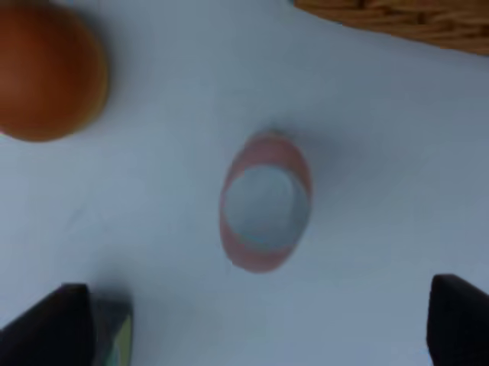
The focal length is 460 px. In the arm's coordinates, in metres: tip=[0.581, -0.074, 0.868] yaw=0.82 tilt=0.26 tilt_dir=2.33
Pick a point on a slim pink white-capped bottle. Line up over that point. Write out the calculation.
Slim pink white-capped bottle: at (267, 190)
Where the gripper would land: (253, 248)
Error right in the image ≈ 0.005 m
Error up in the image ≈ 0.022 m
Image right, in the arm's axes = (cos(yaw), sin(yaw)) = (cos(0.82), sin(0.82)) = (0.682, 0.731)
Image up, in the arm's axes = (-sin(yaw), cos(yaw)) = (-0.731, 0.682)
Move = error right · image right + error up · image up = 0.005 · (0.682, 0.731) + 0.022 · (-0.731, 0.682) = (-0.013, 0.019) m
New position = tip + move = (0.581, -0.074) + (-0.013, 0.019) = (0.568, -0.055) m
Length of the move = √((-0.013)² + 0.019²) = 0.023 m
Lined up before the move (within 0.02 m)? 0.023 ≥ 0.02, so no
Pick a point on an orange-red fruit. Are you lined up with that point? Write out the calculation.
Orange-red fruit: at (53, 65)
Where the gripper would land: (253, 248)
Error right in the image ≈ -0.087 m
Error up in the image ≈ 0.074 m
Image right, in the arm's axes = (cos(yaw), sin(yaw)) = (cos(0.82), sin(0.82)) = (0.682, 0.731)
Image up, in the arm's axes = (-sin(yaw), cos(yaw)) = (-0.731, 0.682)
Move = error right · image right + error up · image up = -0.087 · (0.682, 0.731) + 0.074 · (-0.731, 0.682) = (-0.113, -0.013) m
New position = tip + move = (0.581, -0.074) + (-0.113, -0.013) = (0.468, -0.087) m
Length of the move = √((-0.113)² + (-0.013)²) = 0.114 m
Lined up (within 0.02 m)? 0.114 ≥ 0.02, so no
